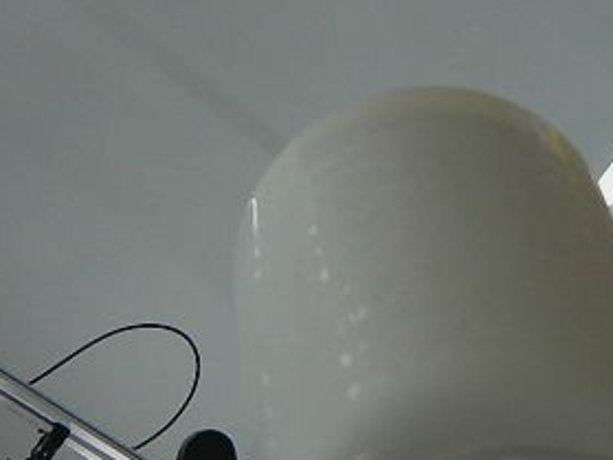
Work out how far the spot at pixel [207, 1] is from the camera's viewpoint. about 2.399 m
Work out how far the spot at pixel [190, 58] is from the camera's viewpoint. about 2.422 m
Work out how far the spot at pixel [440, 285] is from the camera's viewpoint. about 0.132 m
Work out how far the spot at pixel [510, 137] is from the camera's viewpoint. about 0.161 m
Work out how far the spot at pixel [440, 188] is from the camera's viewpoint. about 0.149 m
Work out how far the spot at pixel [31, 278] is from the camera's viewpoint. about 2.501 m
